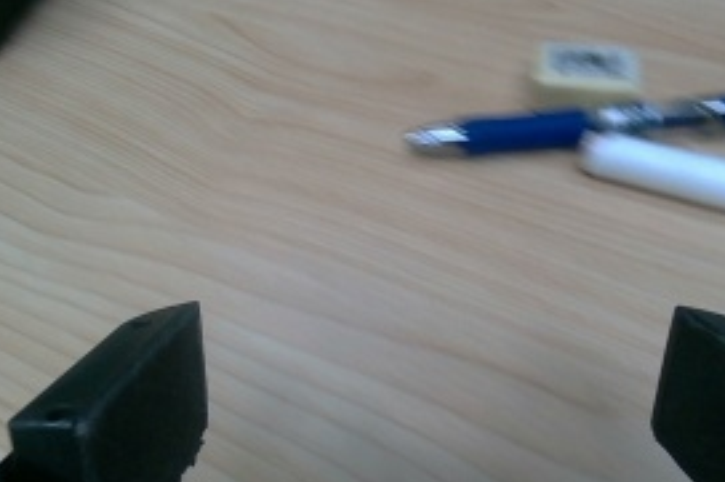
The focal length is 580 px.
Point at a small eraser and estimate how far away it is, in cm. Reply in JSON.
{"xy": [587, 73], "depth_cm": 18.3}
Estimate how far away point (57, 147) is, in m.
0.194
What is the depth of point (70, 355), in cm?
14.9
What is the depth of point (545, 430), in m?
0.132
